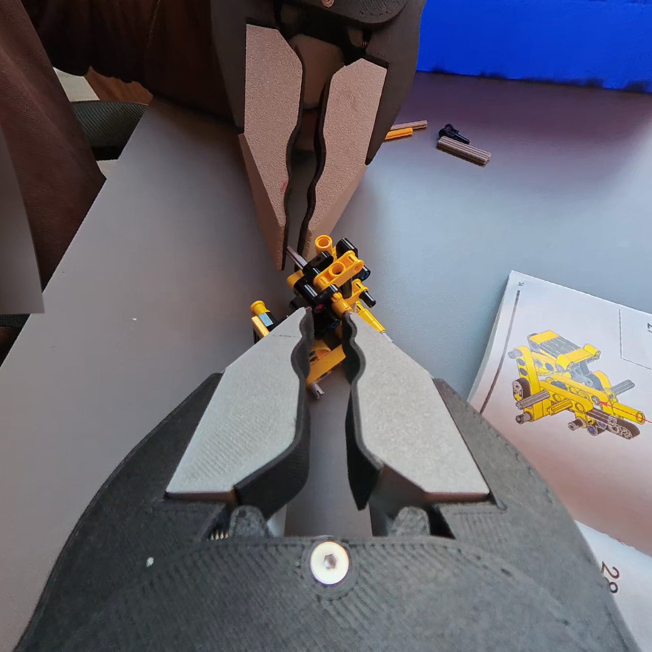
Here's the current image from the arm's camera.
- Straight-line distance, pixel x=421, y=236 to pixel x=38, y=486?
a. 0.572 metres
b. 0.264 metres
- b. 0.264 metres
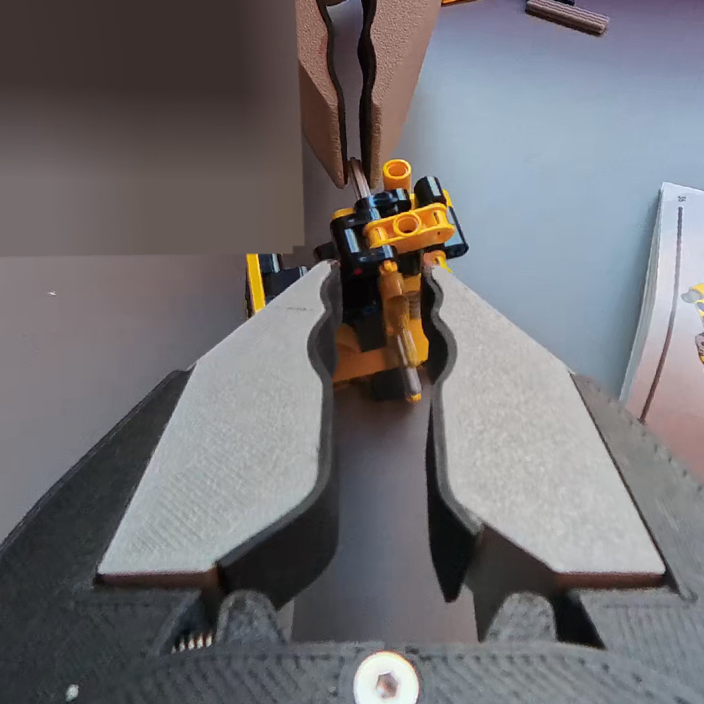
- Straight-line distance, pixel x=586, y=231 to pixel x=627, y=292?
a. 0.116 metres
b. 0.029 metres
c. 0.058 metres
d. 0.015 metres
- b. 0.029 metres
